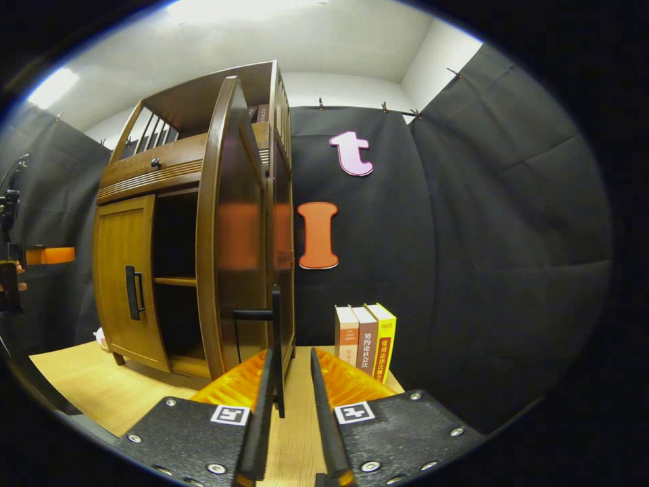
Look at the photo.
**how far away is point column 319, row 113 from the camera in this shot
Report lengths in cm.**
102.3 cm

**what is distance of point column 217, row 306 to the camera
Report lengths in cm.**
10.8 cm

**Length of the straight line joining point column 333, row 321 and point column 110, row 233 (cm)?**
94.3 cm

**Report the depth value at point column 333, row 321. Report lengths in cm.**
91.9 cm

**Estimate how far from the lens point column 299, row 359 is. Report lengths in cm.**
73.3 cm

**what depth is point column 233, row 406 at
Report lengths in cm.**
6.2 cm

